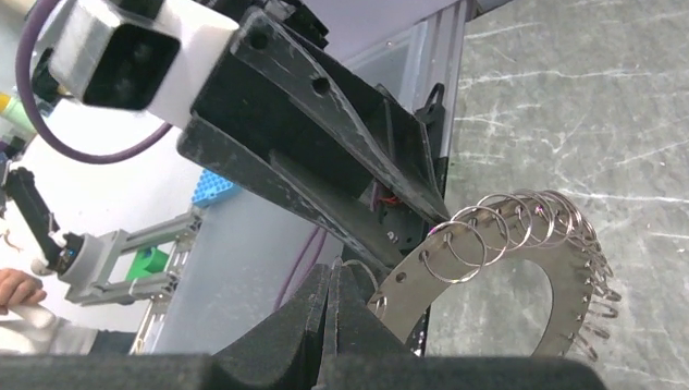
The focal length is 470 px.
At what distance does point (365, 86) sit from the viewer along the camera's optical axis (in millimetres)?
236

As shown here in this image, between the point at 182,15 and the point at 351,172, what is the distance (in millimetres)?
107

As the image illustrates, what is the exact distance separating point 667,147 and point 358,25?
1.682 feet

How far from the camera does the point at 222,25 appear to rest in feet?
0.721

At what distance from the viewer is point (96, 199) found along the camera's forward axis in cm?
241.3

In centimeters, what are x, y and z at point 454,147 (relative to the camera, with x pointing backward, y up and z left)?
(-53.9, 5.4, -12.5)

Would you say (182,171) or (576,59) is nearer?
(576,59)

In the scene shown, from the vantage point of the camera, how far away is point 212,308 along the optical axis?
689 mm

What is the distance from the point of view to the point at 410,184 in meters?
0.197

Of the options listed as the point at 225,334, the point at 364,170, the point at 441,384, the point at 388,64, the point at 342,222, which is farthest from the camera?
the point at 388,64

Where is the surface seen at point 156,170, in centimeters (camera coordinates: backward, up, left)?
(-264.9, 13.5, 104.9)

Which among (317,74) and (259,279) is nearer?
(317,74)

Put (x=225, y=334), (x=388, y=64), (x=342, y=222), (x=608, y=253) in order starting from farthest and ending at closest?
(x=388, y=64) → (x=225, y=334) → (x=608, y=253) → (x=342, y=222)

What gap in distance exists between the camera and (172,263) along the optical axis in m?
0.855

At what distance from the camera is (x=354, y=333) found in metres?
0.087

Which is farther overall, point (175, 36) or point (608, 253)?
point (608, 253)

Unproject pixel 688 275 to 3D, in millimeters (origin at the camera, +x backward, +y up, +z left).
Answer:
(-318, -55, -238)

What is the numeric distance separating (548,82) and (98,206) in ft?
7.945

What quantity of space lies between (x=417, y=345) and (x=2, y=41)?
8.868 ft

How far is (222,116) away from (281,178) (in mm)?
41

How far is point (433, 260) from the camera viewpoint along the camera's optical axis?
0.551 ft

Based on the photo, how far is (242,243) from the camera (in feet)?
2.387

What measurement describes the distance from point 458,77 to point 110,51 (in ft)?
1.567
